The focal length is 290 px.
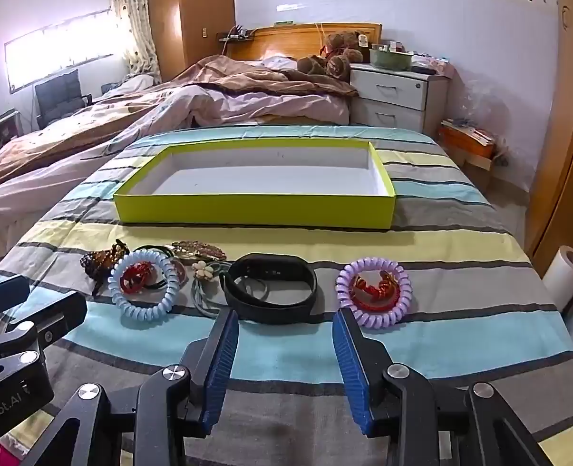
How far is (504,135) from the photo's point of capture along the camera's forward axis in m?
1.202

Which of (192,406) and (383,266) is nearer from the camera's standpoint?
(192,406)

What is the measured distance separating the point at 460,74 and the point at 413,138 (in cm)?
127.4

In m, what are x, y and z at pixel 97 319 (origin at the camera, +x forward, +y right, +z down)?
(0.178, -0.141, 0.063)

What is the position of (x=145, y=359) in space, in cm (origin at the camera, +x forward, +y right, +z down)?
(15.4, -8.7, 7.8)

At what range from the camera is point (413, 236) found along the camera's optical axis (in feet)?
0.810

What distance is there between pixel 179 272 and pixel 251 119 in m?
0.941

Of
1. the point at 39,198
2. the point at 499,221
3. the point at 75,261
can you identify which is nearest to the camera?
the point at 75,261

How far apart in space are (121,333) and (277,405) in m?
0.117

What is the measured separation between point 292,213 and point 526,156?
5.390 ft

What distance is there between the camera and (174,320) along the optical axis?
18.1 centimetres

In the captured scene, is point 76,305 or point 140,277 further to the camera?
point 140,277

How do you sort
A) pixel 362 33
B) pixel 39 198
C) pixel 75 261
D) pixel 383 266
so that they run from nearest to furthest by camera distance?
pixel 383 266, pixel 75 261, pixel 39 198, pixel 362 33

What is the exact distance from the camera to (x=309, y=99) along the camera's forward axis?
45.36 inches

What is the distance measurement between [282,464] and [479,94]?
1.746 m

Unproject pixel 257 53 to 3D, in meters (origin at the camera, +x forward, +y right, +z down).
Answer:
(2.063, -0.235, -1.466)

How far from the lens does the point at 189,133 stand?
0.518m

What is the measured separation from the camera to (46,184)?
1.812 feet

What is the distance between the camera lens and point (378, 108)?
1.249m

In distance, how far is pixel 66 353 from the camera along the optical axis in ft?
0.491

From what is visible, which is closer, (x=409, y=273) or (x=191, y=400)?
(x=191, y=400)

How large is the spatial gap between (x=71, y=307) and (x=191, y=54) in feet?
8.493

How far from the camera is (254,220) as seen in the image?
0.864 ft
